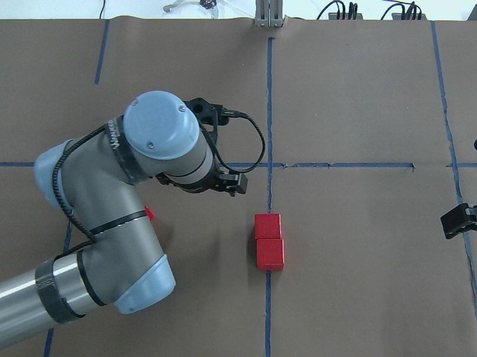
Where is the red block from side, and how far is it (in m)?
(270, 252), 0.779 m
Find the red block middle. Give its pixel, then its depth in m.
(267, 225), 0.795 m
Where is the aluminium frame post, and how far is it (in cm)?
(269, 13), 99.3 cm
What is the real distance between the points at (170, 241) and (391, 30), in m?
0.73
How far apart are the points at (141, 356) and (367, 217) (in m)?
0.51
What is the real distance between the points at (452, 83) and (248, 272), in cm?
64.7
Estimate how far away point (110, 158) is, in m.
0.48
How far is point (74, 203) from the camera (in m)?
0.50
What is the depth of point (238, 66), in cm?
98.9
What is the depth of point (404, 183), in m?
0.89
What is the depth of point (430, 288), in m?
0.81
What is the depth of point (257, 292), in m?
0.80
